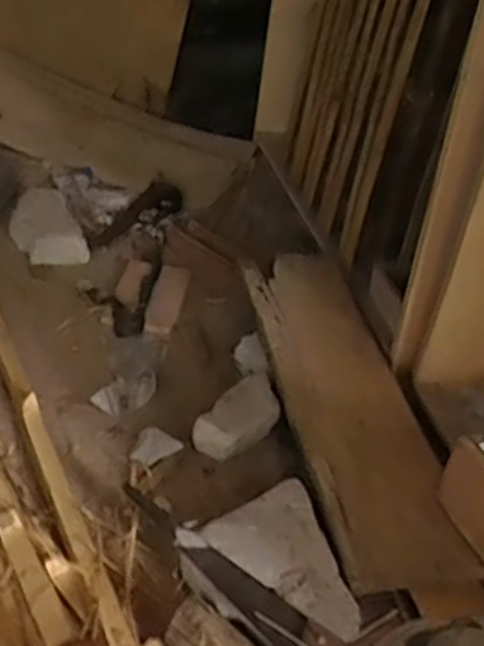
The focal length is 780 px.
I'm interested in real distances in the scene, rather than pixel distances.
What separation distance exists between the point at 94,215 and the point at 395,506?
0.931 m

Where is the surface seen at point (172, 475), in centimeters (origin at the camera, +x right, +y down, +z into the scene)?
(-9.8, 21.4, 111.2)

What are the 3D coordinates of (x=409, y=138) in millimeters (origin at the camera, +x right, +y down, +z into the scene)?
(267, -293, 1222)

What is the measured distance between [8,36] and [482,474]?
168.6 centimetres

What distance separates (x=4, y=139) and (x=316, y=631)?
1426 mm

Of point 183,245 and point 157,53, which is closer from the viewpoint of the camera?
point 183,245

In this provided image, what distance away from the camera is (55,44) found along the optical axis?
1.979m

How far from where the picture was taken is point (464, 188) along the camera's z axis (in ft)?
3.518

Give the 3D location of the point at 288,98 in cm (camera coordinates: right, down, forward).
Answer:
(10.3, -49.8, 169.3)

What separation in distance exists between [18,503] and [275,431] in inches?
14.83

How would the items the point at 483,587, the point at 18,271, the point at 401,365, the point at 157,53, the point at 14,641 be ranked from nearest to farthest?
the point at 14,641, the point at 483,587, the point at 401,365, the point at 18,271, the point at 157,53

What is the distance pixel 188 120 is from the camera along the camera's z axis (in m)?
2.066

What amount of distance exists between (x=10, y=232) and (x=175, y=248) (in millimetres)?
331

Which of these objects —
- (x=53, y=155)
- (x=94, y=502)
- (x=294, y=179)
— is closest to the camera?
(x=94, y=502)

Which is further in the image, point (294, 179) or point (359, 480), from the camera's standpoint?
point (294, 179)

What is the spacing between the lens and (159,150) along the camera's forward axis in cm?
185.2

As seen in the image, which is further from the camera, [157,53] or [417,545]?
[157,53]

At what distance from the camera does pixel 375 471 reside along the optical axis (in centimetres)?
106.0

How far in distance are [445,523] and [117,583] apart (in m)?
0.424

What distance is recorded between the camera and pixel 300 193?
1614 millimetres

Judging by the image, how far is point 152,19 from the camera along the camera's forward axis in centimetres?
203.9

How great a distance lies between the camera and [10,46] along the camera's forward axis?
6.672ft

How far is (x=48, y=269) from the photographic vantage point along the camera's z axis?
144.8 centimetres
